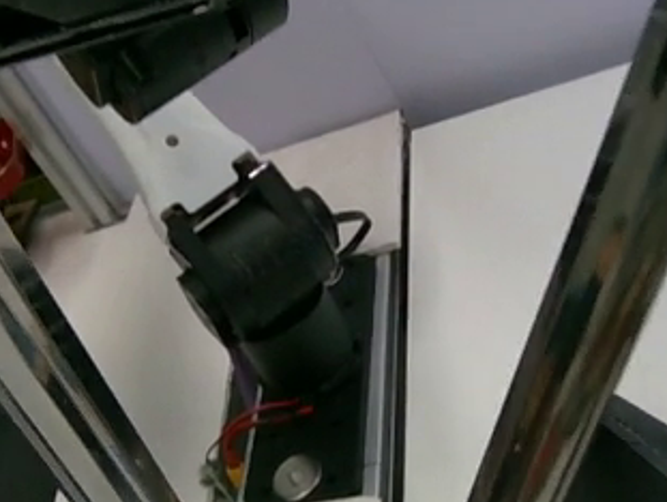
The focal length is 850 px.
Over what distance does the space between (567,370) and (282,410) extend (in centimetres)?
43.1

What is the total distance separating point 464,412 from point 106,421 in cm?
38.6

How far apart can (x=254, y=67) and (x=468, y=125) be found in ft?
0.631

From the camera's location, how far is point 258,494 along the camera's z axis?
18.80 inches

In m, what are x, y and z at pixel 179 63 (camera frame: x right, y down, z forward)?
(-0.050, -0.061, 0.276)

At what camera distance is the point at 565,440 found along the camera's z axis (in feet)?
0.325

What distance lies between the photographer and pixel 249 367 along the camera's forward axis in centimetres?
55.6

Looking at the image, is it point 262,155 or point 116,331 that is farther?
point 262,155

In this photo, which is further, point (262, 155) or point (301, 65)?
point (262, 155)

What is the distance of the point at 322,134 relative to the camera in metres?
0.770

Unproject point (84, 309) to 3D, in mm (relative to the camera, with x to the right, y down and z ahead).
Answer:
(-212, 50, 720)

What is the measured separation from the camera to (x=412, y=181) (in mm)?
665

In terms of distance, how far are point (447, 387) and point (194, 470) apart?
0.167m

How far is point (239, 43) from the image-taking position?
11.21 inches

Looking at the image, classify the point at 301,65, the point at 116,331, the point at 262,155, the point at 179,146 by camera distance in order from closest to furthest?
the point at 179,146 < the point at 116,331 < the point at 301,65 < the point at 262,155

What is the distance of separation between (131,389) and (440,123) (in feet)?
1.081

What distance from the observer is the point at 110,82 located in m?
0.266

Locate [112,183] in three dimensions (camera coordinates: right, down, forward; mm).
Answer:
(-212, -65, 815)

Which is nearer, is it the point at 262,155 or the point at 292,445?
the point at 292,445

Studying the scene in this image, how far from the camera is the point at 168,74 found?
27.6 centimetres

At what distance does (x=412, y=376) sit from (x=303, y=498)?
0.324 ft

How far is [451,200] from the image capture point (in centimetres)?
62.3

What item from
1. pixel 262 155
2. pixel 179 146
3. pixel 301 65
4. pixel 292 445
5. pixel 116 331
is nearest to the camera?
pixel 179 146
